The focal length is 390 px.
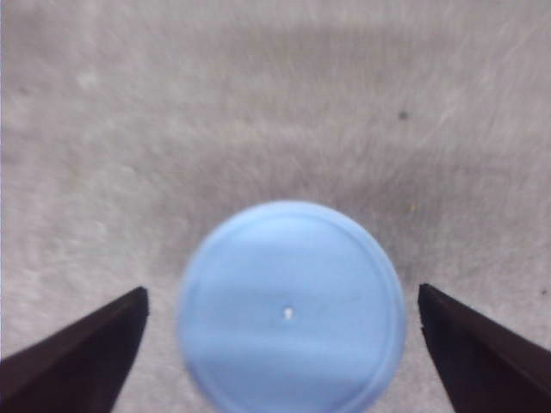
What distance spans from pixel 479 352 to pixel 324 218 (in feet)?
0.151

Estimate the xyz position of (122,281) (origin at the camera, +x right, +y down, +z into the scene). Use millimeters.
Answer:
(-86, 41, 211)

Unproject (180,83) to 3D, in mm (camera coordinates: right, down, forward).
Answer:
(-61, -72, 230)

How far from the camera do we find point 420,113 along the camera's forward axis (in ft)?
0.708

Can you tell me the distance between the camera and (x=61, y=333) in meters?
0.092

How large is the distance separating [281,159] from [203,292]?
12.9cm

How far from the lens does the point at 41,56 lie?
24.1 centimetres

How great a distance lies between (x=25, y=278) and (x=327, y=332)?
7.65 inches

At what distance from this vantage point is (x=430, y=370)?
0.628 feet

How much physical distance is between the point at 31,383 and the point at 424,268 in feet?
0.572

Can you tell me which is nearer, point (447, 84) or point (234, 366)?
point (234, 366)

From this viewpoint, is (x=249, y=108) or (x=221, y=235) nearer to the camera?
(x=221, y=235)

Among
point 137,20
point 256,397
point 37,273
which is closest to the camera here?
point 256,397

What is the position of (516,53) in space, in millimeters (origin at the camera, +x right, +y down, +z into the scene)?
(130, -85, 218)

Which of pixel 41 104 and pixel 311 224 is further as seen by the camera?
pixel 41 104

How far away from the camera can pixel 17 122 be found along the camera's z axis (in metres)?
0.233

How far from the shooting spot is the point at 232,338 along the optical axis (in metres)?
0.096

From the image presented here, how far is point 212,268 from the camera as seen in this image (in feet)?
0.326

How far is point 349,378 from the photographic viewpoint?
9.2 cm

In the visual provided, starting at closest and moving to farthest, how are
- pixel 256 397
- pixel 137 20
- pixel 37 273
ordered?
pixel 256 397 → pixel 37 273 → pixel 137 20

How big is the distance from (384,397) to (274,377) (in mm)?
121

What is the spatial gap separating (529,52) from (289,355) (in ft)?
0.722

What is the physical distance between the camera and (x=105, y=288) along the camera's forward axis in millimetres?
210
